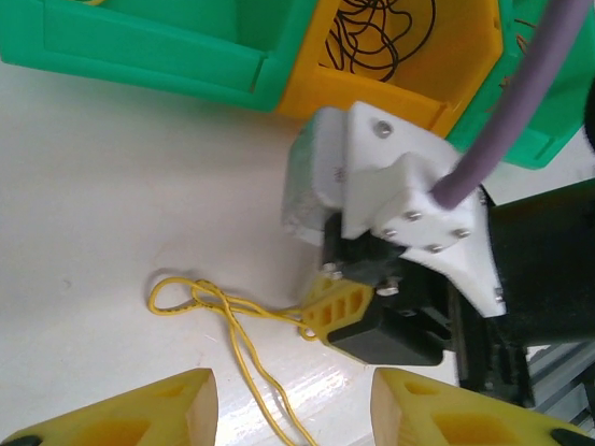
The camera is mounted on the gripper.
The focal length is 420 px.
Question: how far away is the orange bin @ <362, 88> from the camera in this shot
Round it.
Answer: 23 cm

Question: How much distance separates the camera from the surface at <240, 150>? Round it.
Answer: 24 cm

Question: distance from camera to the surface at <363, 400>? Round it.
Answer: 26 cm

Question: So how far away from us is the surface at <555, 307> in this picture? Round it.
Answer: 14 cm

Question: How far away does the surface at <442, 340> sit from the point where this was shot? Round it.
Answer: 18 cm

